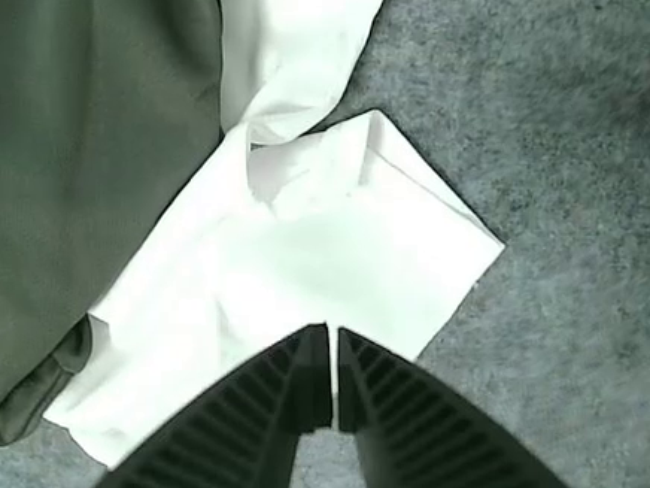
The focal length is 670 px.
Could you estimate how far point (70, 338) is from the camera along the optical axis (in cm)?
24.7

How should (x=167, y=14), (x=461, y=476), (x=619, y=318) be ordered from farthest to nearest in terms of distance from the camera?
(x=619, y=318) > (x=167, y=14) > (x=461, y=476)

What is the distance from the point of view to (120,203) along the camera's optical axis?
22.3cm

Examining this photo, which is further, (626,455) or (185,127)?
(626,455)

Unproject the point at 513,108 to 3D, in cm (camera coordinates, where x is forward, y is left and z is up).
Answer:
(23.8, -6.8, 4.9)

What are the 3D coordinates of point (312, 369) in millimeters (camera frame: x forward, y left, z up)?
(119, 2, -22)

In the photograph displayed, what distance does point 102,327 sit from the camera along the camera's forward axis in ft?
0.839

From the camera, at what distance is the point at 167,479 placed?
8.9cm

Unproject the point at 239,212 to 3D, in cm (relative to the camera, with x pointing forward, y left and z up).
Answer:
(21.7, 2.7, 1.0)

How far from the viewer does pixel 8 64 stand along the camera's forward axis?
0.217m

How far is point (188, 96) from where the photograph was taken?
0.707ft

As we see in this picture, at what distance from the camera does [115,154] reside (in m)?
0.220

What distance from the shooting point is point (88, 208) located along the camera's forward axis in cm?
22.3

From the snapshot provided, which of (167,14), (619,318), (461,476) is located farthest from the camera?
(619,318)

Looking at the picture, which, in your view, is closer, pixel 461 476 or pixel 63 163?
pixel 461 476

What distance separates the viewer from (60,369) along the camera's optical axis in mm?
250

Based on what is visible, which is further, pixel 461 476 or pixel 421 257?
pixel 421 257

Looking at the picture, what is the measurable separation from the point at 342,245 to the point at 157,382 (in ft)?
0.278

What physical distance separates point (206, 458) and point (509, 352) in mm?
176

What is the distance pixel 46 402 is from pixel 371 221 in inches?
5.33

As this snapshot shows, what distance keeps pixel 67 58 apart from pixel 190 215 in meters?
0.061

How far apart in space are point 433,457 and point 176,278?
156 mm

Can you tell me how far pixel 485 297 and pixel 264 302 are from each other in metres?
0.081
